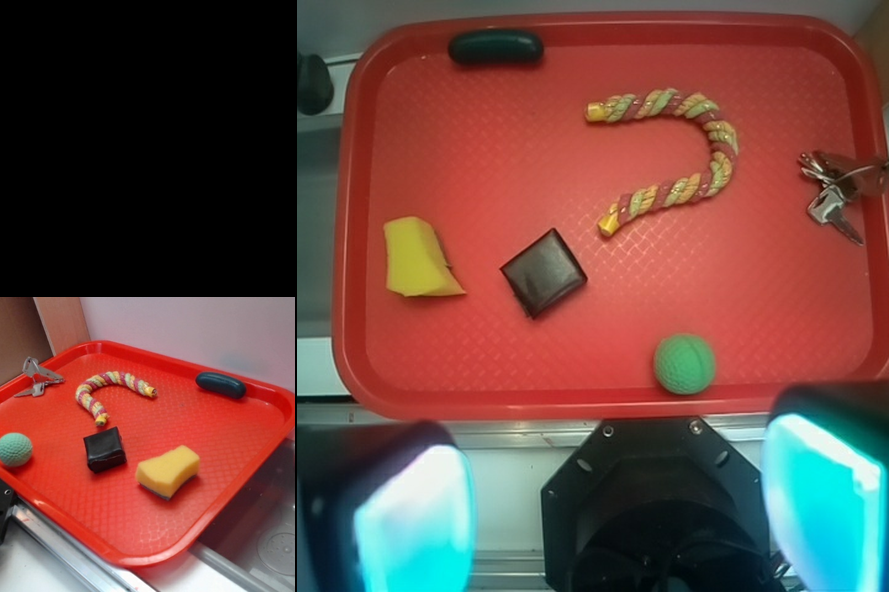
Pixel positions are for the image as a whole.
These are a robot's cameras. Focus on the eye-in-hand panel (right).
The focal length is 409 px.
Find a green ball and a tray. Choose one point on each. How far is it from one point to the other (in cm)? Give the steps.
Green ball: pixel (686, 363), depth ~ 25.2 cm
Tray: pixel (616, 396), depth ~ 28.0 cm
Gap in the image plane ~ 5.1 cm
Depth gap = 28.0 - 25.2 = 2.8 cm
Total distance = sqrt(gap in the image plane**2 + depth gap**2) = sqrt(5.1**2 + 2.8**2) = 5.8 cm
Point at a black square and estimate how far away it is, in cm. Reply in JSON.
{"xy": [544, 270], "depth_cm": 28.1}
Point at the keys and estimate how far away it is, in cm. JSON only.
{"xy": [840, 192], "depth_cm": 29.7}
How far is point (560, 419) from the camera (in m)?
0.29
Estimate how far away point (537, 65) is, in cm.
31.3
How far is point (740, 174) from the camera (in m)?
0.31
